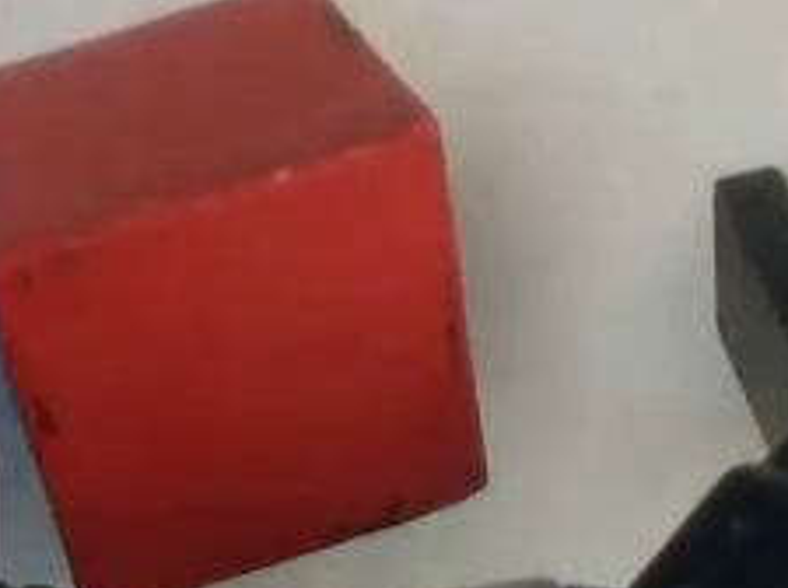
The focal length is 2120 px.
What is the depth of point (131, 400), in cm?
22.8
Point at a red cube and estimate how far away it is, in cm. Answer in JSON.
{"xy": [201, 197], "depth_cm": 21.9}
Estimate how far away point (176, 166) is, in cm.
22.5
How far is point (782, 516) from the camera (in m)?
0.151
